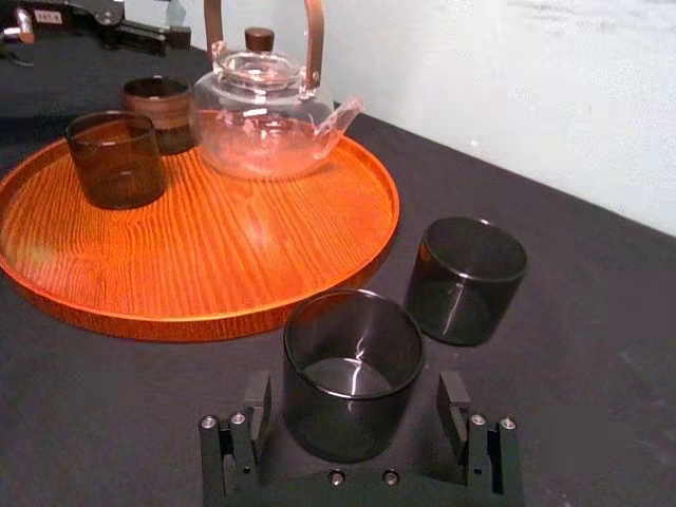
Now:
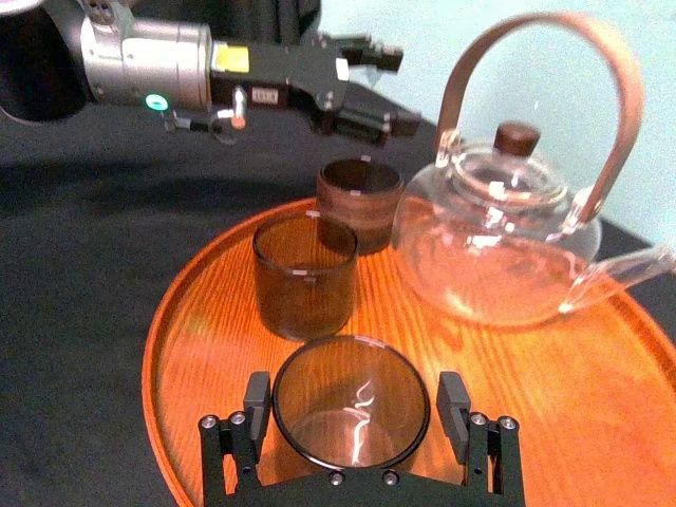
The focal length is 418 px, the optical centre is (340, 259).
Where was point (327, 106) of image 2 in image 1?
[107, 21]
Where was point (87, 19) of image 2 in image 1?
out of view
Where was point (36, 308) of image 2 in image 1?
out of view
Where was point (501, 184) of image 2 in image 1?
[257, 71]
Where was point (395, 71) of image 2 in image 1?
[170, 2]
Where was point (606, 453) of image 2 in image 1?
[345, 230]
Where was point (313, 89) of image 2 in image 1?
[91, 8]
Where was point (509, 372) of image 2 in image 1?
[287, 203]
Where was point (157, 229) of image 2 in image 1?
out of view
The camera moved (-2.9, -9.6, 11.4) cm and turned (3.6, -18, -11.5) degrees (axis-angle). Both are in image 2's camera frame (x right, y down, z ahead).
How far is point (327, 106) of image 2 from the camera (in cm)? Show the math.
Same point in image 1: (107, 21)
Lens distortion: small
With the camera's turn undone = (107, 21) rotated by (-3.6, 18, 11.5) degrees = (303, 51)
Shift in y = 51 - 106 = -55 px
Pixels from centre = 51 - 259 = -208 px
Depth = (focal length * move down - pixels from centre * move ahead) / shift = (418 * (-9.6) - (-208) * 11.4) / (-55) = (-4012.8 - (-2371.2)) / (-55) = -1641.6 / (-55) = 29.8 cm
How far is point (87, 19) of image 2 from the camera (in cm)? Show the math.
Same point in image 1: out of view, so can't triangulate
Depth ~ 26.5 cm
